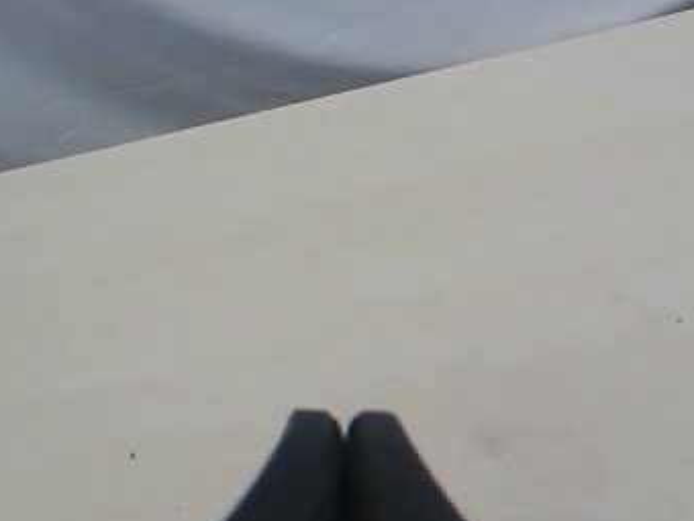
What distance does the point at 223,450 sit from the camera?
412 millimetres

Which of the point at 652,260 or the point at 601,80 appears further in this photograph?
the point at 601,80

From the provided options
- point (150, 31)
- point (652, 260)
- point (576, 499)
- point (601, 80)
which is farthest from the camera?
point (150, 31)

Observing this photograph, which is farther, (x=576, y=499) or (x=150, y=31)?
(x=150, y=31)

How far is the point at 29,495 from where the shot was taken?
0.41 metres

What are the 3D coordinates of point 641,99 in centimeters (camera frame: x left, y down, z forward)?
(-17.9, -9.8, 61.5)

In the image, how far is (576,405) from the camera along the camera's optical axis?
1.321ft

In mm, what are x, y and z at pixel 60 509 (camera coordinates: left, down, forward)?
(113, 98, 399)

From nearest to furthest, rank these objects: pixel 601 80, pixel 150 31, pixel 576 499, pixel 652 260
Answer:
pixel 576 499 → pixel 652 260 → pixel 601 80 → pixel 150 31

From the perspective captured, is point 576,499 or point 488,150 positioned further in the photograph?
point 488,150

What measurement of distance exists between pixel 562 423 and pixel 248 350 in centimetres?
14.9

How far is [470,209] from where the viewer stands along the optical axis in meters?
0.54

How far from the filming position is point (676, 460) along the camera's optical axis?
37.1cm

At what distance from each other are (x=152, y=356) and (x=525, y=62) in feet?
1.16

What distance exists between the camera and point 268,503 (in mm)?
95

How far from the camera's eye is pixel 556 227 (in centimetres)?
51.3

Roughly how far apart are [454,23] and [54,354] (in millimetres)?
889

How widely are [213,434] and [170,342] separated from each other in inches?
2.92

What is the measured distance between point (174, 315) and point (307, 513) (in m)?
0.42

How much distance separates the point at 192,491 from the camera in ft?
1.29

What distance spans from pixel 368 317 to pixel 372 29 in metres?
0.81

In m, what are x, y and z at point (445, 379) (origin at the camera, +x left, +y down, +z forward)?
(-0.042, 0.050, 0.428)

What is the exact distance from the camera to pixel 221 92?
1221mm
